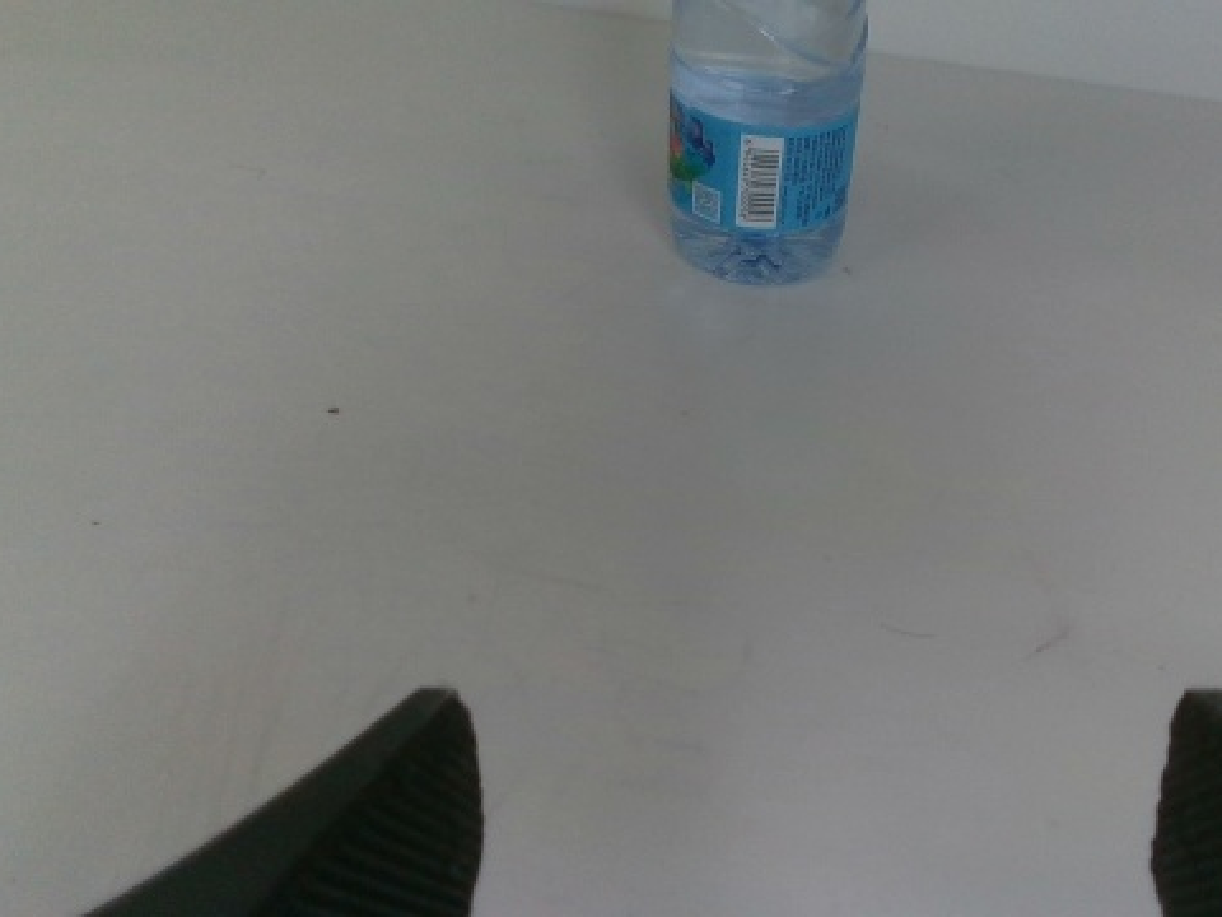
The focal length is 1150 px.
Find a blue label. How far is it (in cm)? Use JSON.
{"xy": [757, 177], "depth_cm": 37.1}
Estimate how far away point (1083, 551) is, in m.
0.319
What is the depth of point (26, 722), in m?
0.249
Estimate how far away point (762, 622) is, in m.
0.289
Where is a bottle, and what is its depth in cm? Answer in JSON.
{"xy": [762, 52], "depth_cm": 36.0}
